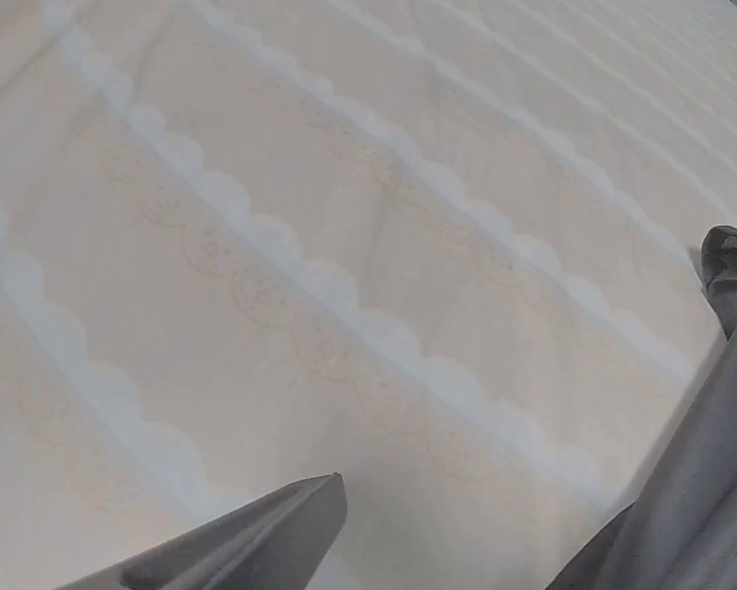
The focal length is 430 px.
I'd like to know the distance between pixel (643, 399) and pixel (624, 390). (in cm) 1.1 cm
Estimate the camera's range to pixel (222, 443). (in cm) 13.9 cm
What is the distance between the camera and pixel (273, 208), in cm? 18.0 cm
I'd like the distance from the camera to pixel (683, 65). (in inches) 13.6 in
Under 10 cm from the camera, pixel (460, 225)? no
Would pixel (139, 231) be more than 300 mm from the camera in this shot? no
